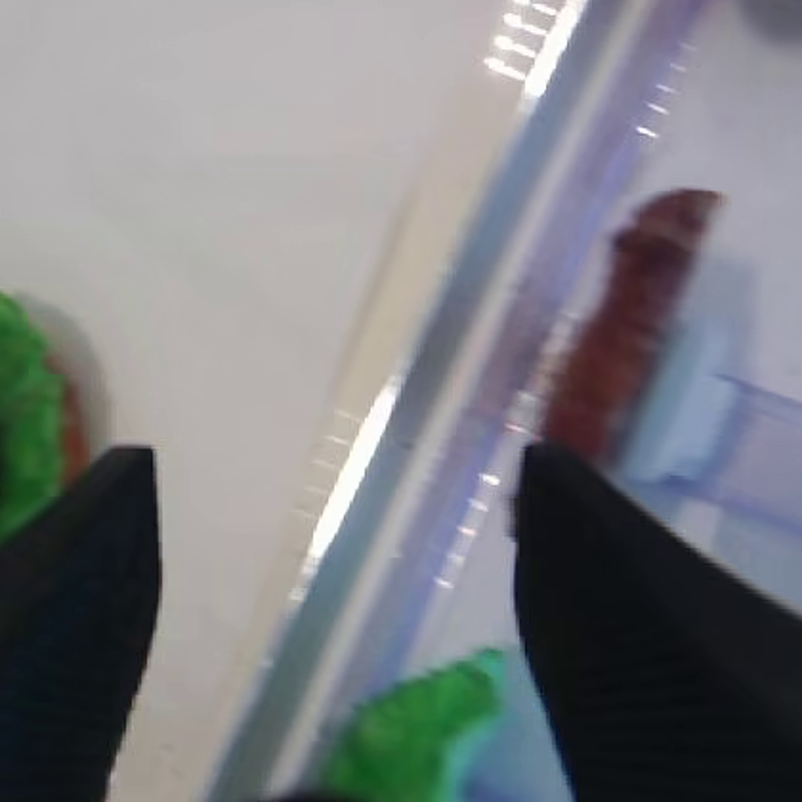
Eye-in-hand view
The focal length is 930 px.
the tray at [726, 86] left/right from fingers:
Right 11.2 cm
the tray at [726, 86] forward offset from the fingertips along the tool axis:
16.9 cm
